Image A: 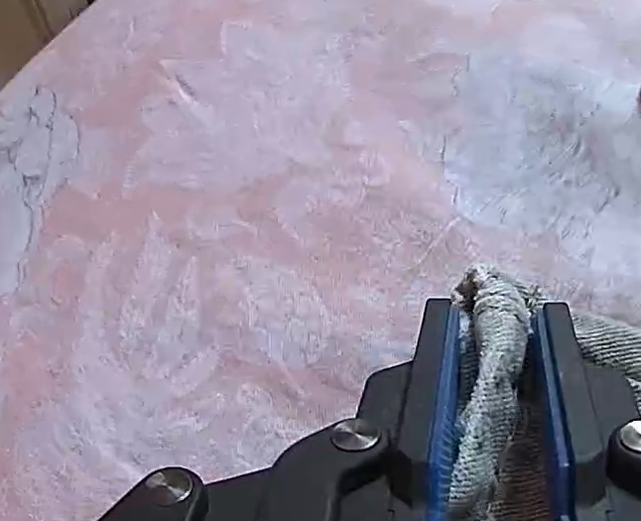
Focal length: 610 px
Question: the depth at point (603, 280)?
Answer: Approximately 12.5 centimeters

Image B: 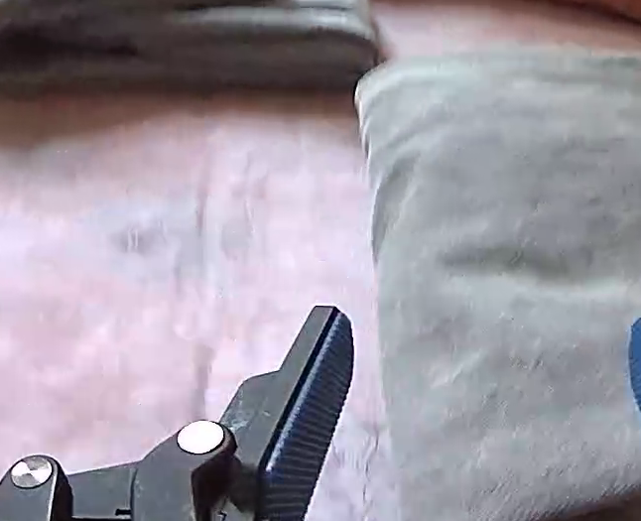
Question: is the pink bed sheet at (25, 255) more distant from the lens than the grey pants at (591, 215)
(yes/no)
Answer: Yes

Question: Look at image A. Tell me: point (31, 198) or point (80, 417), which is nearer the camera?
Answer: Point (80, 417)

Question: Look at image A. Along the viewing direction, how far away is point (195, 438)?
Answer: Approximately 11.7 centimeters

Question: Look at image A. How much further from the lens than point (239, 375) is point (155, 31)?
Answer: Approximately 5.2 centimeters

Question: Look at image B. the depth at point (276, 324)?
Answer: Approximately 25.2 centimeters

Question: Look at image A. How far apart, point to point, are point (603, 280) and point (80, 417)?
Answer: Approximately 11.8 centimeters

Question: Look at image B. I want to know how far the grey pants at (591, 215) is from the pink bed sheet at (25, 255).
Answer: Approximately 25.3 centimeters

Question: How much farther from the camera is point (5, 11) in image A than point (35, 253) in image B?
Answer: 37.9 centimeters

